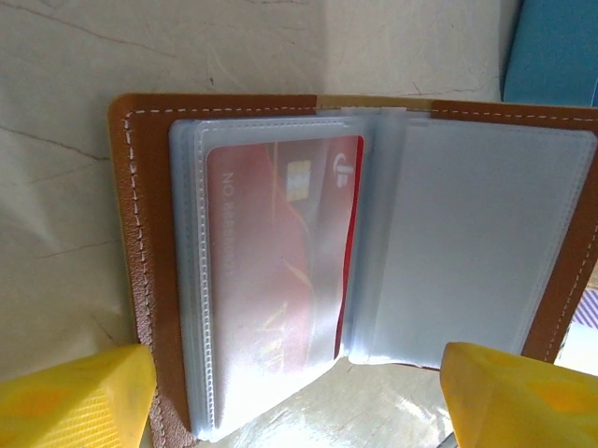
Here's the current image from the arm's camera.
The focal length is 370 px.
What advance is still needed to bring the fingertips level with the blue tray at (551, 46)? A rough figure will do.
around 13 centimeters
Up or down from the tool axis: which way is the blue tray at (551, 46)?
up
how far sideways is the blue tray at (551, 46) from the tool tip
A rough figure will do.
right by 13 centimeters
